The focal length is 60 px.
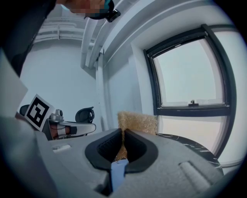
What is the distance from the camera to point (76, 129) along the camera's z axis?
0.362ft

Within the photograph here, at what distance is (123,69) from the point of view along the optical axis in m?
0.747

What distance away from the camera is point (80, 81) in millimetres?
1107

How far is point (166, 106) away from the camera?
2.155ft

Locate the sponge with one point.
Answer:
[137,121]

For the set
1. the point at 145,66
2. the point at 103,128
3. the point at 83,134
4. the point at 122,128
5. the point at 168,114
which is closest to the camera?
the point at 122,128

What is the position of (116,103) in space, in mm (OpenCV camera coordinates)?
(-141, 79, 987)

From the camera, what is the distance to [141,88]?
0.568 meters

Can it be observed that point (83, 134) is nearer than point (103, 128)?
Yes

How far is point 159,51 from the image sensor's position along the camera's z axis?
55.4 cm

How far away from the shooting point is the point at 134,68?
57.0 cm

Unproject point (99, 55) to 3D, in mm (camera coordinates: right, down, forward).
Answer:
(-479, -852, 916)

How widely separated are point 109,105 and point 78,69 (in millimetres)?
1141

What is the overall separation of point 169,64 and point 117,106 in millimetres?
961

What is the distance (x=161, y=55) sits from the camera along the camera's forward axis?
1.986ft

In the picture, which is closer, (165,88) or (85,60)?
(165,88)

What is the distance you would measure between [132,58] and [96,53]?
0.721 m

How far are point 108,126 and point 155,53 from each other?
4.444ft
